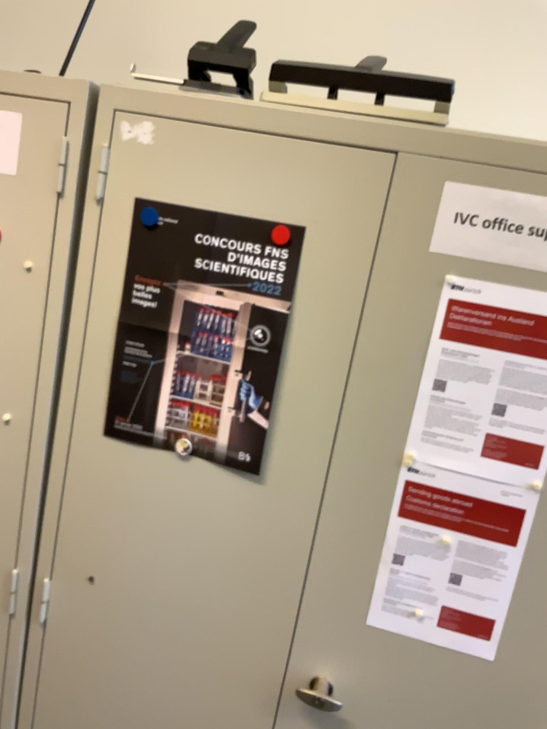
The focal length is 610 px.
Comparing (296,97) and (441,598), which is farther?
(296,97)

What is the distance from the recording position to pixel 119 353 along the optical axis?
1073 millimetres

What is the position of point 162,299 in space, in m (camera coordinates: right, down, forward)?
(-0.19, -0.10, 1.04)

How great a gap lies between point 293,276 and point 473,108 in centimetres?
71

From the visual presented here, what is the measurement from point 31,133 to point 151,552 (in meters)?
0.77

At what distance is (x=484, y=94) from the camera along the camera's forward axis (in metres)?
1.37

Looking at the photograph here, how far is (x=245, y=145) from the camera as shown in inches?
38.6

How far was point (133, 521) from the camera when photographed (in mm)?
1113

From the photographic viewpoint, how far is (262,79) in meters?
1.23

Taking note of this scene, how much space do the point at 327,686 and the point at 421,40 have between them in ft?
4.42

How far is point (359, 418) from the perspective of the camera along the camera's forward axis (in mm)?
996

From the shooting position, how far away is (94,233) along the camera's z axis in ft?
3.48

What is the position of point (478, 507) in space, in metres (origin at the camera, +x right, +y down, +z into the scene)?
(0.33, 0.24, 0.97)

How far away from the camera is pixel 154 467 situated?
1.09m

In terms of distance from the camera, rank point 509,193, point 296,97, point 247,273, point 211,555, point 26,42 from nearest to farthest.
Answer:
point 509,193 < point 247,273 < point 211,555 < point 296,97 < point 26,42

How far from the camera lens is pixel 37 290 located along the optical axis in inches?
43.1

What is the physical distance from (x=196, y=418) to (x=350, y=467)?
0.27m

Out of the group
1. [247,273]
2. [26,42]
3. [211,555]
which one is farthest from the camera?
[26,42]

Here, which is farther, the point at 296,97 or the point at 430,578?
the point at 296,97

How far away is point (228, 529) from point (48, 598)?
1.31ft

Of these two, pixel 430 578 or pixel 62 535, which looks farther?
pixel 62 535

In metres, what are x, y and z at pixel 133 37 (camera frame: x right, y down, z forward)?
(-0.34, -0.79, 1.53)

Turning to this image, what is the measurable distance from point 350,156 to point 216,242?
0.25m
